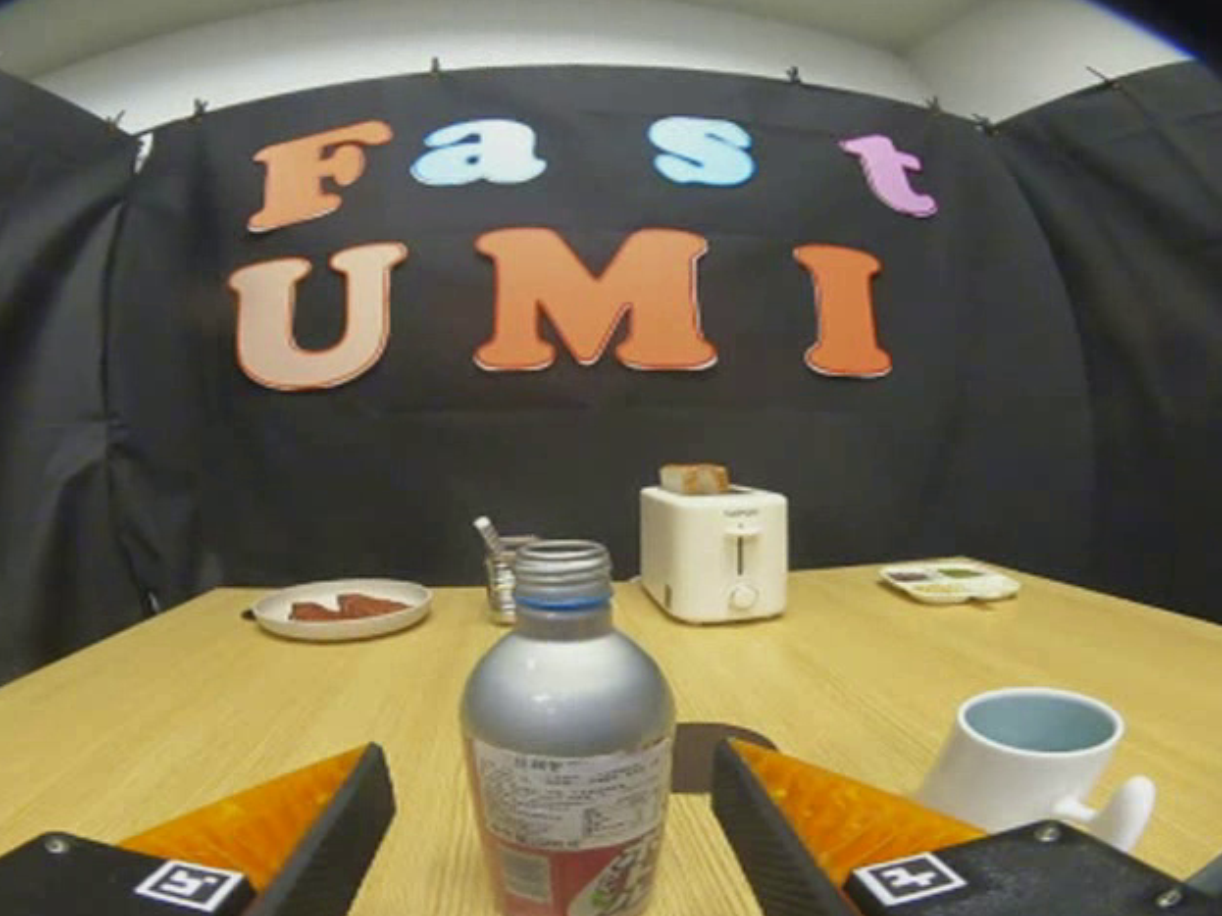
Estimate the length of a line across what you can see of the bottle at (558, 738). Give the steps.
True size ≈ 6.0 cm
Edge pixels: (463, 738), (673, 738)
Apparent size = 673 - 463 = 210 px
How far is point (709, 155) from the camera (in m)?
0.717
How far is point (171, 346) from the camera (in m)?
0.764
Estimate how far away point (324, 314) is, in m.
0.770
